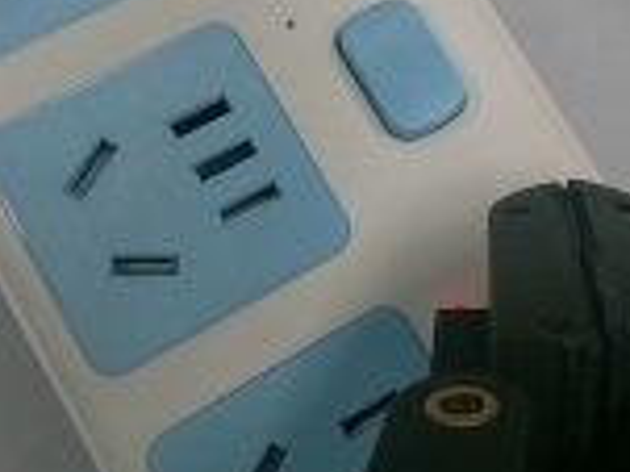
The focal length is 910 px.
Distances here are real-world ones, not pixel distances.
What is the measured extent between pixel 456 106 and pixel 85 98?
0.150ft

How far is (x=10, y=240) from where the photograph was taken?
0.115 meters

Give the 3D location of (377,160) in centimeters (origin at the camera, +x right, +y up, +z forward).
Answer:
(0.8, 0.9, 11.4)

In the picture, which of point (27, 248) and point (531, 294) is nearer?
point (531, 294)

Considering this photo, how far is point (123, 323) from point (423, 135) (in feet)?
0.139

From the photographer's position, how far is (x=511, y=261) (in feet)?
0.282

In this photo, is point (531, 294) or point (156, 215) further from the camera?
point (156, 215)

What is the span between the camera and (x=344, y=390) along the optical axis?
0.109 m

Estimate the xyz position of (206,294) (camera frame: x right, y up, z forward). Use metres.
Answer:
(-0.012, -0.007, 0.112)

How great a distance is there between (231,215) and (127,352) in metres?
0.020

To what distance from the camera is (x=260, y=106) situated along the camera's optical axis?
11.6cm

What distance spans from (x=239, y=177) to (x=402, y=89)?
23 mm

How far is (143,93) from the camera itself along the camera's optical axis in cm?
11.7

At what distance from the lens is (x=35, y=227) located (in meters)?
0.115

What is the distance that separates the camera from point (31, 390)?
5.60 inches

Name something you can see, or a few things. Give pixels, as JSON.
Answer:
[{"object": "small red light", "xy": [456, 307]}]

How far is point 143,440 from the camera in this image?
4.31 inches

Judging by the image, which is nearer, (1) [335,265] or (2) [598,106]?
(1) [335,265]
